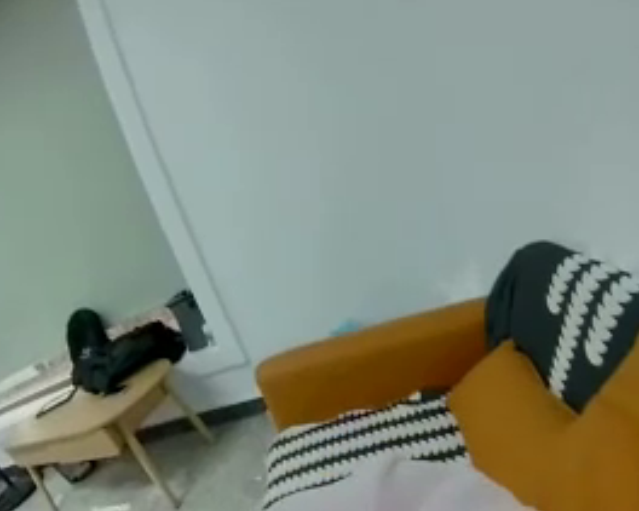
What depth would a depth sensor at the camera report for the point at (x=531, y=161)? I need it in cm. No need to be exact. Write numbers in words.

sixty-eight centimetres

What's the spatial distance between the point at (x=151, y=83) and the point at (x=243, y=437)? I need it in cm. No need to be exact. Write numbers in words.

one hundred fifty-three centimetres

Report the depth value at the point at (x=112, y=233). I need it in cm. No need to be exact. Write numbers in words.

one hundred sixty-seven centimetres

Estimate the distance from the camera to the point at (x=107, y=475). I need it in cm. No need to be exact. Write numbers in words.

one hundred forty-six centimetres

is the point at (x=400, y=95) nearer to camera compared to the point at (x=59, y=480)
Yes or no?

yes

